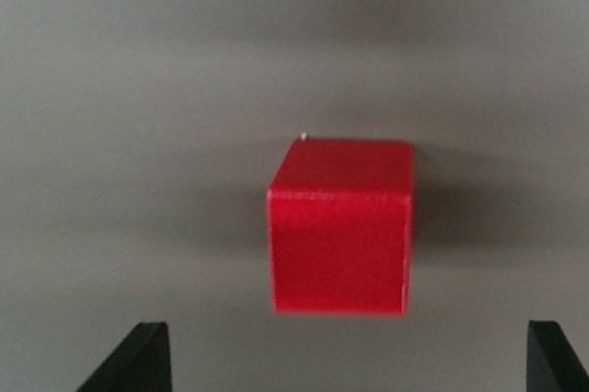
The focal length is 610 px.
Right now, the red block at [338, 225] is 4 centimeters from the gripper tips.
